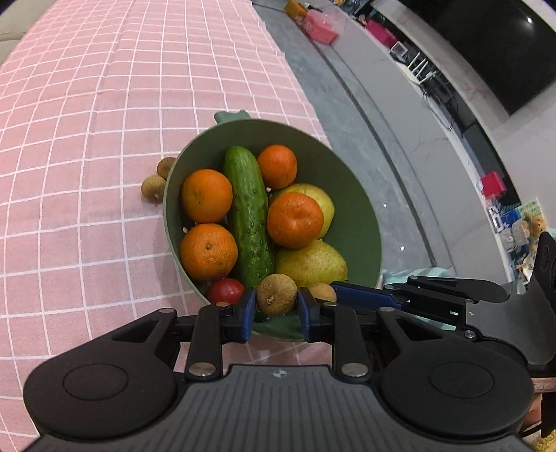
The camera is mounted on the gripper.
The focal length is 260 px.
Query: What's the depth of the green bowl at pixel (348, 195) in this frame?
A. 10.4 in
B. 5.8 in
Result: A.
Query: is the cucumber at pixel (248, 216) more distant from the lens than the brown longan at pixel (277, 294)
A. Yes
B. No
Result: A.
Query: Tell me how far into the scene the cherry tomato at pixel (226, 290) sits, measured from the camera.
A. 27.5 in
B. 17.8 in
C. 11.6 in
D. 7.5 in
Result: D.
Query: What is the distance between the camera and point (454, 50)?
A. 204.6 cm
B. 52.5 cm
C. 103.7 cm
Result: C.
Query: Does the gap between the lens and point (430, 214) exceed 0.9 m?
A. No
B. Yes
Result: B.
